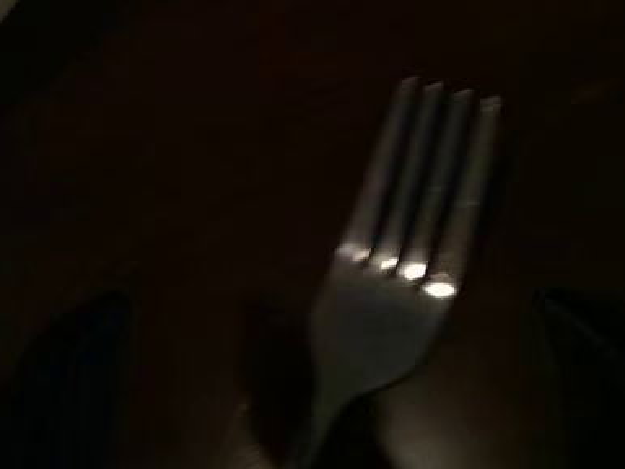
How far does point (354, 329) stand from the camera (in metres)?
0.13

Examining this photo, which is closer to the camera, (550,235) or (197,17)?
(550,235)

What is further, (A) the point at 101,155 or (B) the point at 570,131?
(A) the point at 101,155

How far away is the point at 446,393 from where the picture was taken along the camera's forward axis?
120 mm

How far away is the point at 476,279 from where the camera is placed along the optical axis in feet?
0.40

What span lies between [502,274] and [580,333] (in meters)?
0.03

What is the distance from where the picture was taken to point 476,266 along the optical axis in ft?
0.40

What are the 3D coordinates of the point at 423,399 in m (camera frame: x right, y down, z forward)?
(0.020, 0.030, 0.121)

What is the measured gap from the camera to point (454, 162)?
12.5 centimetres

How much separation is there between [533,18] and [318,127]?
0.05m

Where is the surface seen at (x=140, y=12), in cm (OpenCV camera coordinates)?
(-4.3, -5.6, 16.2)

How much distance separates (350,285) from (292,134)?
1.40 inches

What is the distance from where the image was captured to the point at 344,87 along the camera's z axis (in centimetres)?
13.8

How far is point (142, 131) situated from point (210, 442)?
0.241ft

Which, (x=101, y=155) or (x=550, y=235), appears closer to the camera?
(x=550, y=235)

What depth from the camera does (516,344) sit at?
118 millimetres

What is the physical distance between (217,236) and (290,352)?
0.100ft

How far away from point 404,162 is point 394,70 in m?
0.02

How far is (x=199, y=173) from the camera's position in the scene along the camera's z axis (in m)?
0.15

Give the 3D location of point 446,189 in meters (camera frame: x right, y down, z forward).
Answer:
(0.025, -0.008, 0.125)

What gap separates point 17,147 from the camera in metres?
0.17
